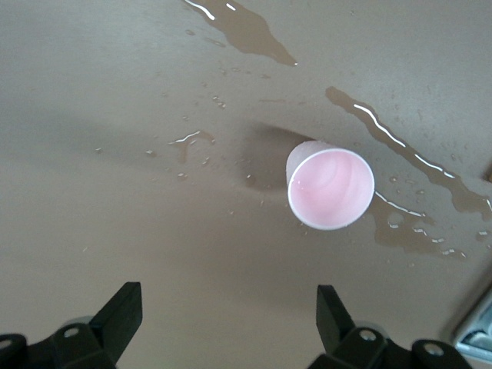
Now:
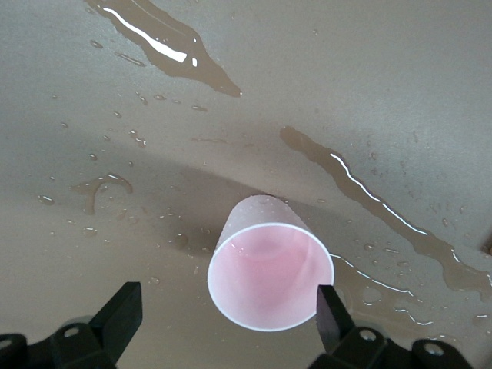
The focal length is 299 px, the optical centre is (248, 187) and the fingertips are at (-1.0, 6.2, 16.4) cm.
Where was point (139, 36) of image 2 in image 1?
[221, 24]
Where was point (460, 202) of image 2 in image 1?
[465, 140]
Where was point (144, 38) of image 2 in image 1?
[225, 25]
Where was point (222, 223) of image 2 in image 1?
[283, 164]
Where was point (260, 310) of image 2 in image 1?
[319, 216]
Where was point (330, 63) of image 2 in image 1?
[363, 36]
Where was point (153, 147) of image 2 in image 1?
[230, 108]
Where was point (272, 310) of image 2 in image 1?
[328, 217]
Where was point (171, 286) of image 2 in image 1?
[242, 216]
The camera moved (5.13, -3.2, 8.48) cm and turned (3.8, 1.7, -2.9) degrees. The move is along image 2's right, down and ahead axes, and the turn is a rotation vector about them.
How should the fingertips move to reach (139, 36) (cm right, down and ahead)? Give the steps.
Match in image 1: (221, 24)
Lens distortion: small
Corrected for the turn = (221, 24) rotated by (-3.8, -1.7, 2.9) degrees = (221, 47)
Parallax in x = 221 - 139 = 82 px
Pixels from centre = 221 - 248 = -27 px
Depth = (focal length * move right - pixels from centre * move ahead) / parallax = (299 * 5.13 - (-27) * 8.48) / 82 = (1533.87 - (-228.96)) / 82 = 1762.83 / 82 = 21.5 cm
Right of the camera ≈ -7.9 cm
Down from the camera ≈ -11.0 cm
Offset = (right, down, depth) - fingertips = (-7.9, -11.0, 21.5) - (-1.0, 6.2, 16.4) = (-6.9, -17.2, 5.1) cm
Would the fingertips close on that exact spot? no
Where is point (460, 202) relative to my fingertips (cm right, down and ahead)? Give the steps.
Match in image 1: (465, 140)
Lens distortion: small
Corrected for the turn = (465, 140) rotated by (-3.8, -1.7, 2.9) degrees = (452, 171)
Parallax in y = 171 - 202 = -31 px
Pixels from centre = 171 - 187 = -16 px
Depth = (focal length * move down - pixels from centre * move ahead) / parallax = (299 * (-3.2) - (-16) * 8.48) / (-31) = (-956.8 - (-135.68)) / (-31) = -821.12 / (-31) = 26.5 cm
Right of the camera ≈ 19.1 cm
Down from the camera ≈ 1.3 cm
Offset = (right, down, depth) - fingertips = (19.1, 1.3, 26.5) - (-1.0, 6.2, 16.4) = (20.1, -4.9, 10.1) cm
Would the fingertips close on that exact spot? no
